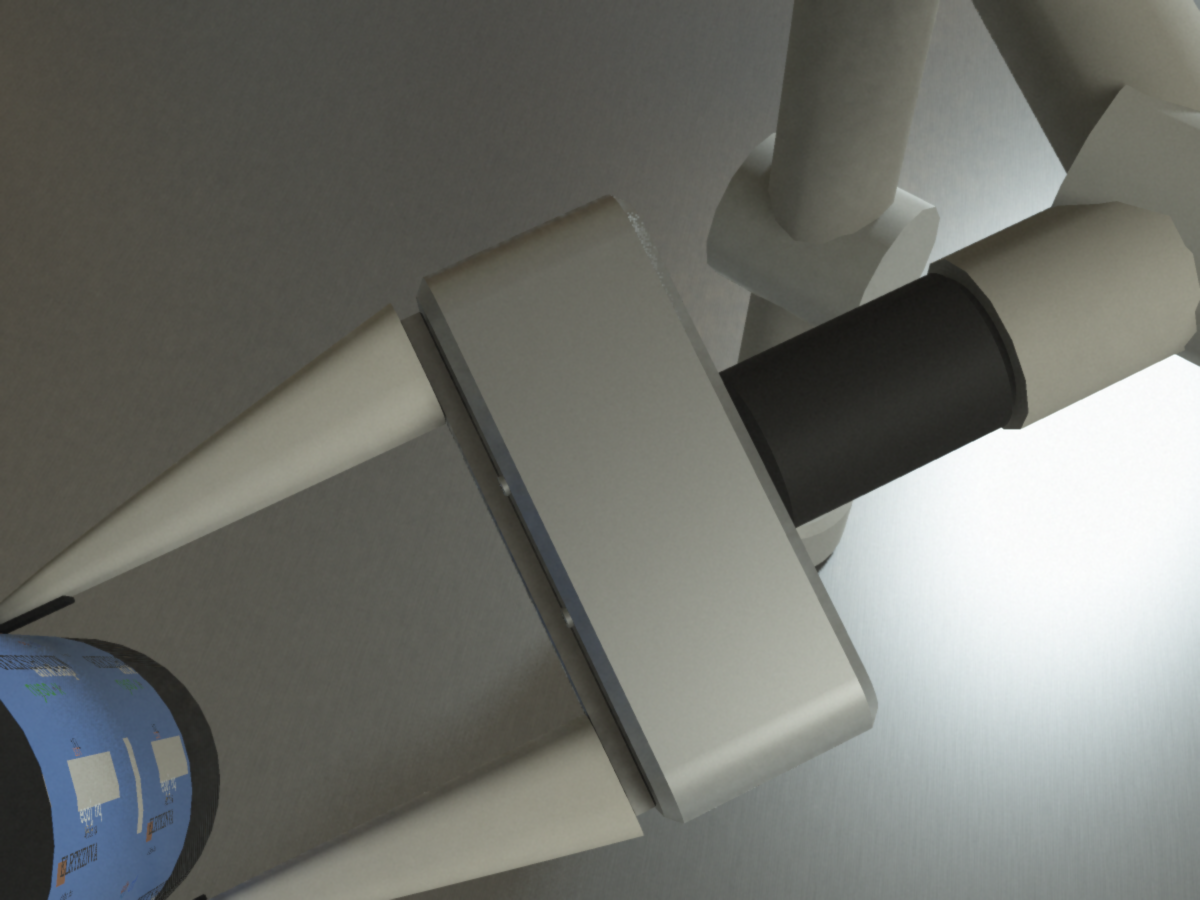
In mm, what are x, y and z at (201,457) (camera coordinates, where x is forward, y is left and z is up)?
(361, 94, -2)

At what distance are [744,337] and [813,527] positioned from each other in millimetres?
100

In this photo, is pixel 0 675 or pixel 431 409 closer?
pixel 0 675

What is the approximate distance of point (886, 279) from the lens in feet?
1.897

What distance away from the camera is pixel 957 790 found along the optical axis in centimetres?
63.9

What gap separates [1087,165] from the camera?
0.378 m

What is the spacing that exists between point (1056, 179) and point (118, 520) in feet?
2.294

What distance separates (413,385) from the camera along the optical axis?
36.2 cm

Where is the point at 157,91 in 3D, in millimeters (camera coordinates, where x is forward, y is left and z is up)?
(912, 264, 214)

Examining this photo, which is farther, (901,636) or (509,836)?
(901,636)

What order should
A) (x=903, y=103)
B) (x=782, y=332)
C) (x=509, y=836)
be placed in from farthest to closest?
1. (x=782, y=332)
2. (x=903, y=103)
3. (x=509, y=836)

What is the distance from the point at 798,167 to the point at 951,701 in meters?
0.256

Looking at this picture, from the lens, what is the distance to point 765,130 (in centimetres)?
92.7

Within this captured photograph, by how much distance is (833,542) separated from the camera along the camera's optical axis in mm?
704

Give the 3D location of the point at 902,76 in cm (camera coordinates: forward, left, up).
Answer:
(51.2, -10.1, 12.5)

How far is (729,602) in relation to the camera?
1.149 ft

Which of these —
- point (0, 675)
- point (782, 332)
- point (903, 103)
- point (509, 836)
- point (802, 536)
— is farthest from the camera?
point (802, 536)

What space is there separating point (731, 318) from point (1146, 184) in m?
0.449

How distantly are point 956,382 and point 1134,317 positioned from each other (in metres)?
0.047

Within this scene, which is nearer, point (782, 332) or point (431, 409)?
point (431, 409)

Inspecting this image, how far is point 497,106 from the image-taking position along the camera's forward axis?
0.925 metres

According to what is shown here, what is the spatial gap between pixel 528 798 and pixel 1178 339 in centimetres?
19.4

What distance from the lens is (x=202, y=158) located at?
874mm
